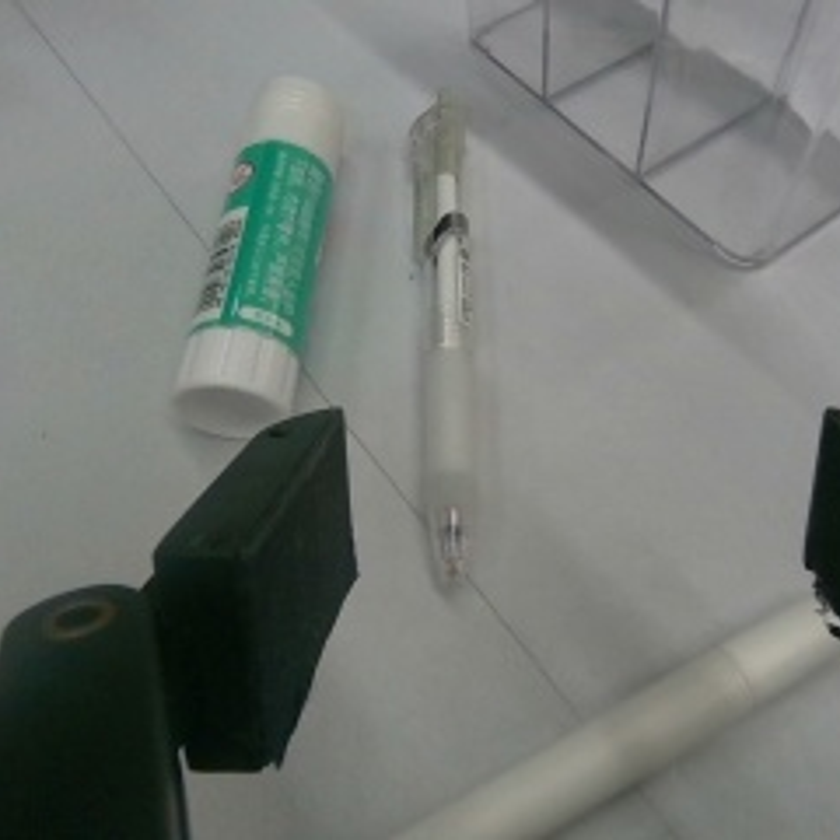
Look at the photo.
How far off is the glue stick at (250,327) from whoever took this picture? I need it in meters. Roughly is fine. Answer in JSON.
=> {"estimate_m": 0.16}
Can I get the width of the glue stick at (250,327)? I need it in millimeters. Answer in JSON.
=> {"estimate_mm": 24}
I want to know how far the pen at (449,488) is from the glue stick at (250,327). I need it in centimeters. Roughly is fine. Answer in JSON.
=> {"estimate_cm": 6}
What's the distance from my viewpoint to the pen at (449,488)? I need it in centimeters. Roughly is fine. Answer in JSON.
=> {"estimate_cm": 17}
